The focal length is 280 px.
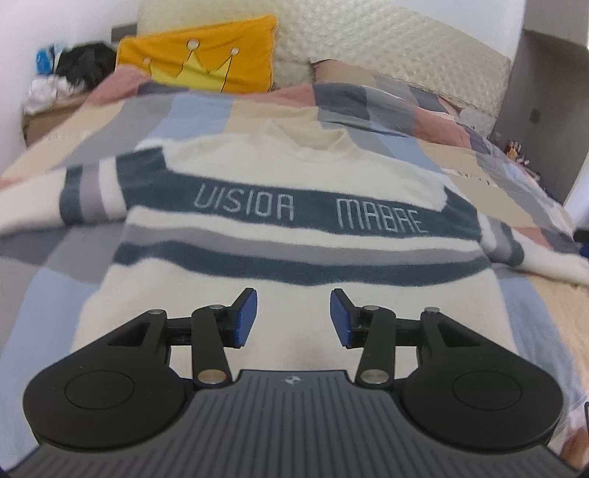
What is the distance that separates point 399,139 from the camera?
758 mm

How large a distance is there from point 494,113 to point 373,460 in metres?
1.617

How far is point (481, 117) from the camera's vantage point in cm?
109.1

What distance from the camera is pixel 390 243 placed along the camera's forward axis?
13.29 inches

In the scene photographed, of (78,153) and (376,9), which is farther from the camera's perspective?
(376,9)

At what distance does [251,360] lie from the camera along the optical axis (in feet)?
0.652

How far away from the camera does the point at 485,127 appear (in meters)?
1.123

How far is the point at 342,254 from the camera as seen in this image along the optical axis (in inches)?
12.20

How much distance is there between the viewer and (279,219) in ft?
1.124

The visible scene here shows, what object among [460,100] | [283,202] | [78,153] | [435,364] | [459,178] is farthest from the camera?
[460,100]

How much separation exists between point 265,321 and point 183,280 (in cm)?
8.4

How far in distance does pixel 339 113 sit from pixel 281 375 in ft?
2.692

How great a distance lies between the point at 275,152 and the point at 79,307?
0.385 meters

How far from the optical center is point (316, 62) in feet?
3.183

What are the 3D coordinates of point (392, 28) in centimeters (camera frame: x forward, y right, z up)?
(88.7, 41.7, 86.1)

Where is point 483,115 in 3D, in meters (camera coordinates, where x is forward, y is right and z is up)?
(1.084, 0.976, 0.594)

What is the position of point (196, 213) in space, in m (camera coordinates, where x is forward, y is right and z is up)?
(0.319, -0.119, 0.020)

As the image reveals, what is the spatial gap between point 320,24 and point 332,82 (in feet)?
1.168

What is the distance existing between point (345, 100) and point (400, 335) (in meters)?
0.830

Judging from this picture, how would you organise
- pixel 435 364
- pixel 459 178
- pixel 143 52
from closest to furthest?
1. pixel 435 364
2. pixel 459 178
3. pixel 143 52

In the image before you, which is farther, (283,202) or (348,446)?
(283,202)

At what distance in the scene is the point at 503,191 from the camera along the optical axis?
65.3cm

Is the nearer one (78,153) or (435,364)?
(435,364)
